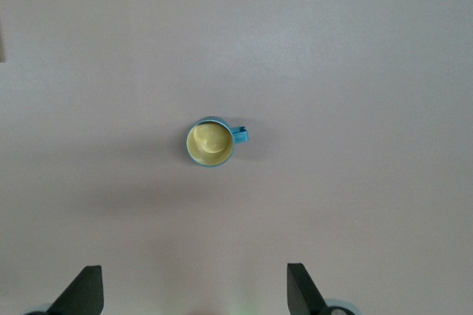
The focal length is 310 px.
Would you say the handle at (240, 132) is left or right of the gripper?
right
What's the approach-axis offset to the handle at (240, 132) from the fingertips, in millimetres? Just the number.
427
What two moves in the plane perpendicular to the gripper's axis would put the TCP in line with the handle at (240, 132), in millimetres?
60 right; 54 up
